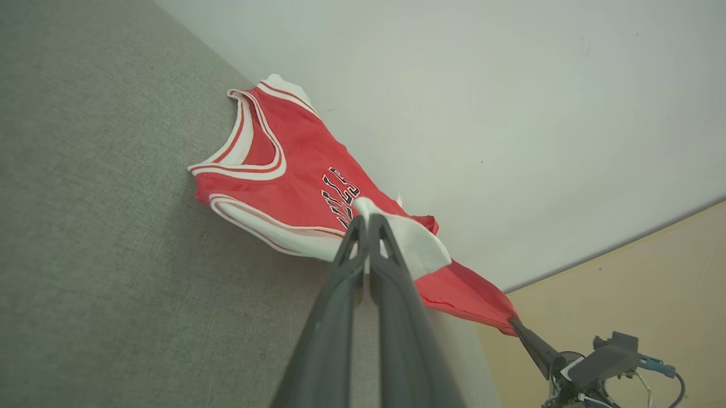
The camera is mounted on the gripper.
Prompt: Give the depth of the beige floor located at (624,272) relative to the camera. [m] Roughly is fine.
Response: approx. 0.96 m

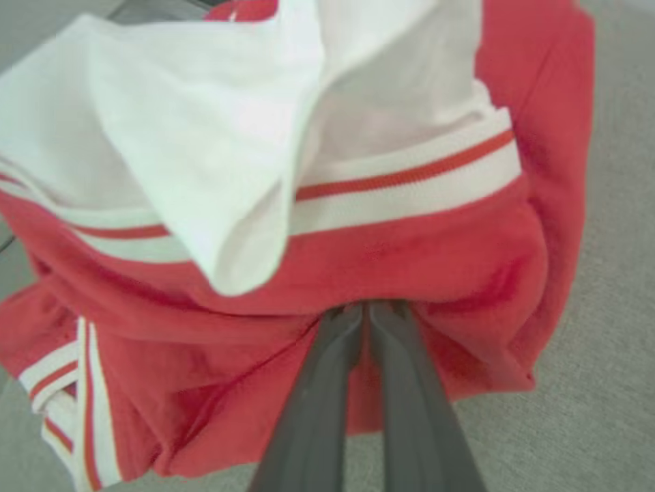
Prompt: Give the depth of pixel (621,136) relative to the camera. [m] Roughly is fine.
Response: approx. 0.17 m

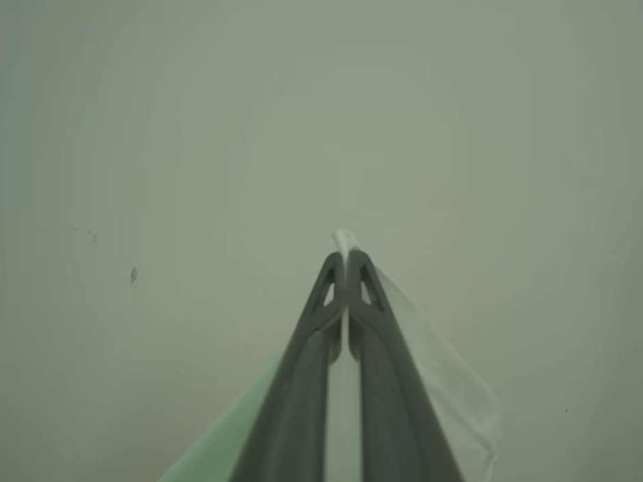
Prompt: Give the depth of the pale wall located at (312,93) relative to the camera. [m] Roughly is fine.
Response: approx. 0.37 m

